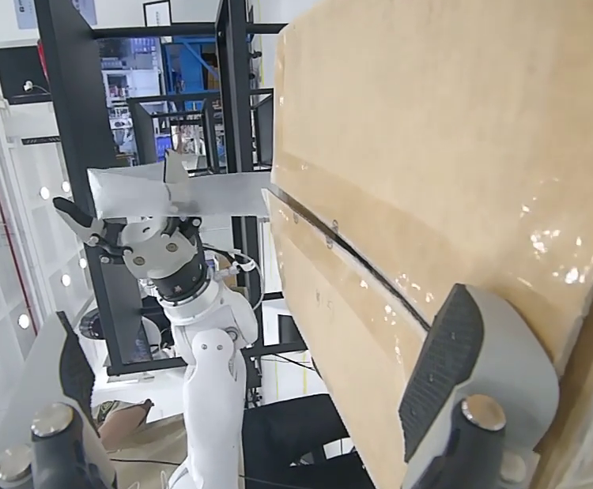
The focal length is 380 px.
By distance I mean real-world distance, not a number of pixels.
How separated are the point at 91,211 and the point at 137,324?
370mm

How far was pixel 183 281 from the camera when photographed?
40.7cm

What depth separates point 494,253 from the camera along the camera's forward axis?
4.01 inches

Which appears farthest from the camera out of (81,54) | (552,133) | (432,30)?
(81,54)

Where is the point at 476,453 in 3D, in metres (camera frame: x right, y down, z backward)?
(0.032, 0.037, -0.066)

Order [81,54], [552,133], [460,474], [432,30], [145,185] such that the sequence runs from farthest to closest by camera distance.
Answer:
1. [81,54]
2. [145,185]
3. [432,30]
4. [552,133]
5. [460,474]

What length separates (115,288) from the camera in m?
0.83

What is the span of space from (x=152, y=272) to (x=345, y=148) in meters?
0.28

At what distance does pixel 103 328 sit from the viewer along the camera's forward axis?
776 mm

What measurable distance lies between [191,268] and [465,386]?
363mm

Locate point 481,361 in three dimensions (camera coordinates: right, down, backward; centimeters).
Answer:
(3.7, 2.4, -7.8)

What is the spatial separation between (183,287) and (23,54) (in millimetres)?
4002

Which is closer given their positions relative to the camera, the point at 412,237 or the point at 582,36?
the point at 582,36

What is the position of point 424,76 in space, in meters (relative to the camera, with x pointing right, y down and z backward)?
(0.039, -0.052, -0.124)

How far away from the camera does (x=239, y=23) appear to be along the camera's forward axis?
740 millimetres

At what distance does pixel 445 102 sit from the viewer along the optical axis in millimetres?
116

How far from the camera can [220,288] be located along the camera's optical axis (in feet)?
1.45

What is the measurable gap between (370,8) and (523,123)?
8.9 centimetres

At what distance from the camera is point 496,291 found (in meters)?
0.10

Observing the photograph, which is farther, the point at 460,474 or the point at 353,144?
the point at 353,144

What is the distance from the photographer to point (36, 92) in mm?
3361

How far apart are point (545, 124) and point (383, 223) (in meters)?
0.07
